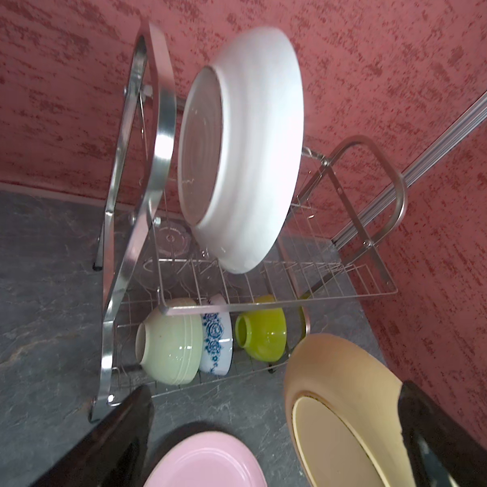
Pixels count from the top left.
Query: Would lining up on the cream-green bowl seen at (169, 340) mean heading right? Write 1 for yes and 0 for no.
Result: 0
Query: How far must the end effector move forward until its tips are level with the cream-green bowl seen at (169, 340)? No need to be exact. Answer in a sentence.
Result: Looking down the gripper's axis, the fingertips are behind the cream-green bowl seen at (169, 340) by 8 inches.
